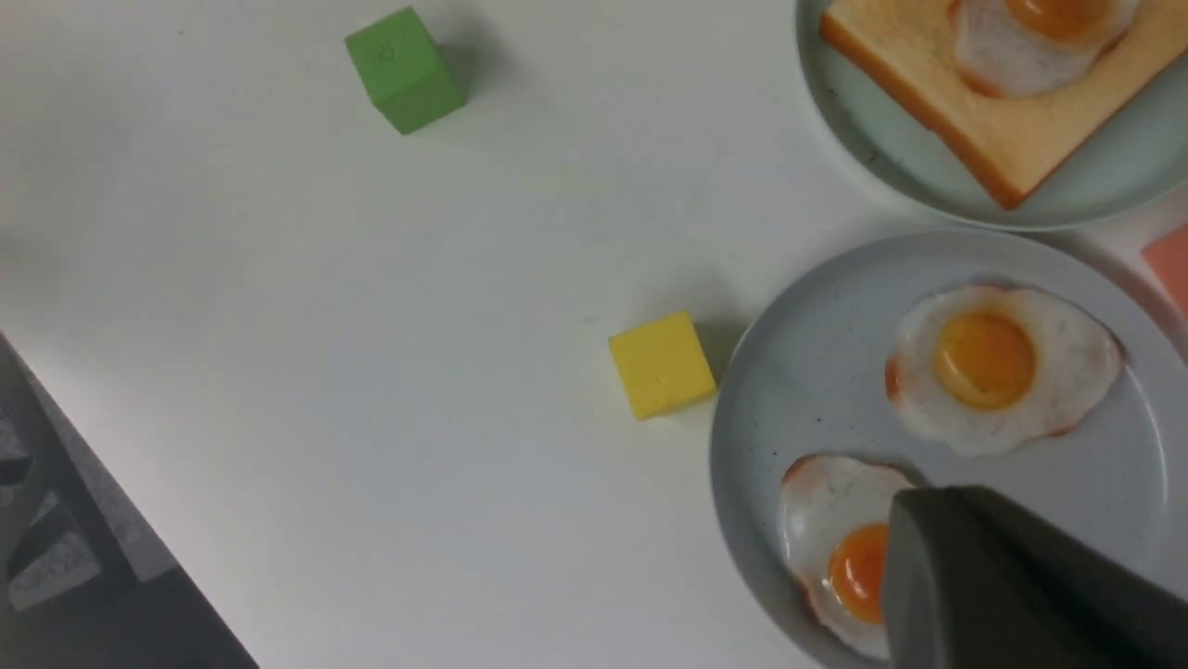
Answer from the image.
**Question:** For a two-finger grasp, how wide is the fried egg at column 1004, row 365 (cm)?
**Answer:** 8.9

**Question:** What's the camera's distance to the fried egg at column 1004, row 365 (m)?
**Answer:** 0.344

